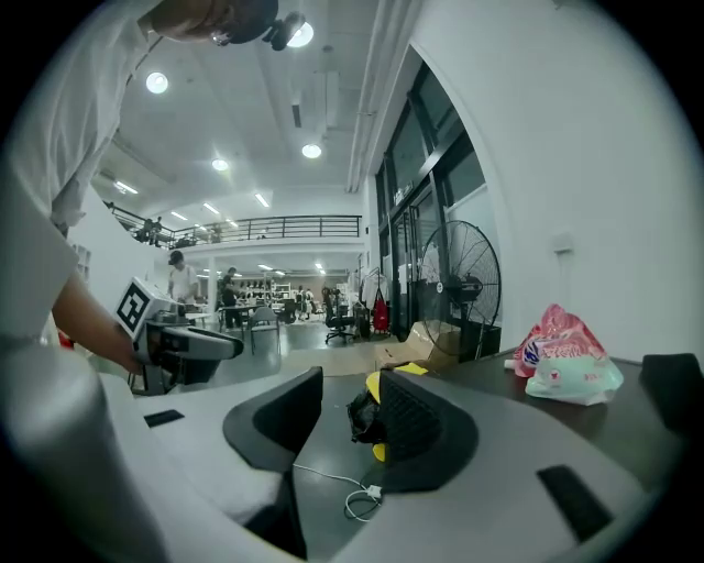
Can you estimate how far the surface at (274, 154) is from the surface at (331, 152) in metres? Reply in plain English.
Going straight from the surface at (331, 152) to the surface at (274, 154) covers 1.71 m.
how far away is the surface at (241, 155) from the camera in this shot
Give it in metres. Reply in plain English.
From the viewpoint of this photo, the surface at (241, 155) is 3.70 m away.
Can you tell how far the surface at (396, 352) is from the camera in metres? Reply in plain English.
The depth of the surface at (396, 352) is 1.51 m.
Judging from the image, how far is the surface at (474, 178) from the surface at (332, 399) in metres? Reply in plain English.
The direct distance between the surface at (474, 178) and the surface at (332, 399) works out to 2.66 m.
